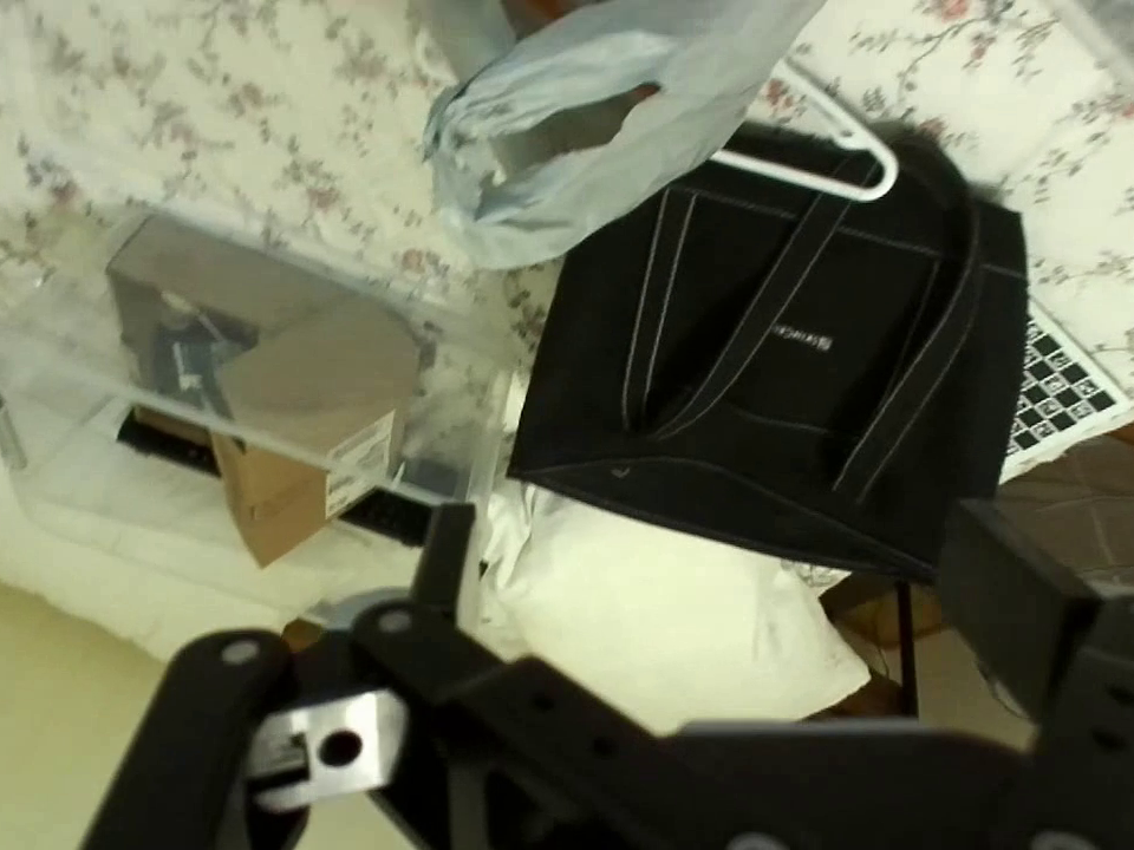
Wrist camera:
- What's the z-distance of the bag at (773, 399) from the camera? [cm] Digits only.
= 81.6
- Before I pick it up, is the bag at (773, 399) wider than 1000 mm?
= No.
